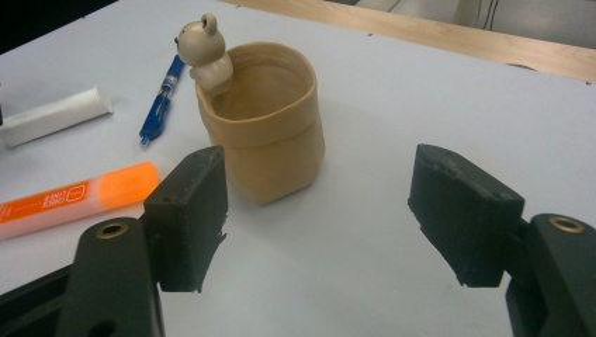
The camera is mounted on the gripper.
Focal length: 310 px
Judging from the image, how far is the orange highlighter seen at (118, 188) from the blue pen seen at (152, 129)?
69 mm
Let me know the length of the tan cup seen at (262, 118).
98 mm
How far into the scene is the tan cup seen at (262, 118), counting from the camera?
147 mm
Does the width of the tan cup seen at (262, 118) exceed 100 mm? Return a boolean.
false
